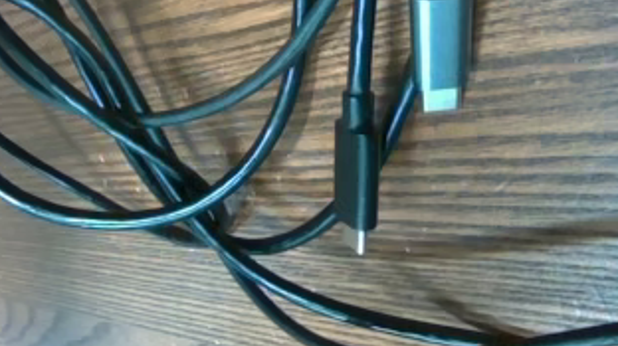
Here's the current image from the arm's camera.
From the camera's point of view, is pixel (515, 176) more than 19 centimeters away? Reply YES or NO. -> NO.
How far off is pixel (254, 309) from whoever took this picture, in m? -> 0.218 meters.
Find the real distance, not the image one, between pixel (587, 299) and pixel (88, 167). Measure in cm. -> 18.5 centimeters.
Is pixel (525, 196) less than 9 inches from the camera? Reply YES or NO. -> YES.
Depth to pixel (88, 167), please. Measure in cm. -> 24.8 centimeters.
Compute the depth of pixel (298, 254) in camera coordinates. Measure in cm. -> 19.0 centimeters.
